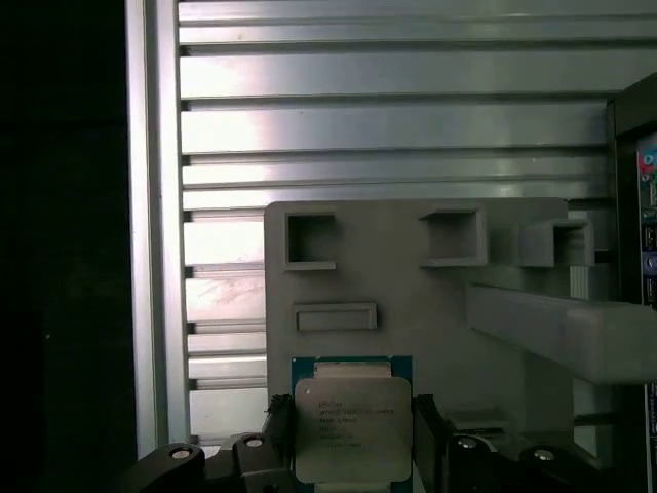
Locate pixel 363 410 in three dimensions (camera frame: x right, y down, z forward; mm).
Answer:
(13, 58, 148)

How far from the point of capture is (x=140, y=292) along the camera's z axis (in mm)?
286

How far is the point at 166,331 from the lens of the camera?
28.7 cm

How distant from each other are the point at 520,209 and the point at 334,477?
22.7 cm

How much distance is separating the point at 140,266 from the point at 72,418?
110.3 cm

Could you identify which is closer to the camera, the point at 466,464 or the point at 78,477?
the point at 466,464

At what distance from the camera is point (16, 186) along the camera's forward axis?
1114 millimetres

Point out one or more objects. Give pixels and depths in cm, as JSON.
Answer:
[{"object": "grey tray", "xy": [411, 307], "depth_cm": 28.6}, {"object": "cpu", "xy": [352, 437], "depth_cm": 14.8}, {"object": "slatted counter", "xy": [360, 123], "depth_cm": 29.3}]

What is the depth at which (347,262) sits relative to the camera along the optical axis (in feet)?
0.937

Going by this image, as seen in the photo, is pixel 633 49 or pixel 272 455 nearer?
pixel 272 455

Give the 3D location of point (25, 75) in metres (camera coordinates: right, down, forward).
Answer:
(-0.829, -0.484, 1.104)

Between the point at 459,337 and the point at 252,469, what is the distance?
8.66 inches

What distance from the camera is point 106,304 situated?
3.658 feet

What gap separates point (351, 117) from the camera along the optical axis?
29.3cm

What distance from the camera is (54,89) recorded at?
1.105 metres

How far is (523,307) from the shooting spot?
0.212 metres

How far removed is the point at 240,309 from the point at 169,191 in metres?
0.098

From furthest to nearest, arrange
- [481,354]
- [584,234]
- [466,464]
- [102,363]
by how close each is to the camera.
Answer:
[102,363] > [481,354] > [584,234] > [466,464]
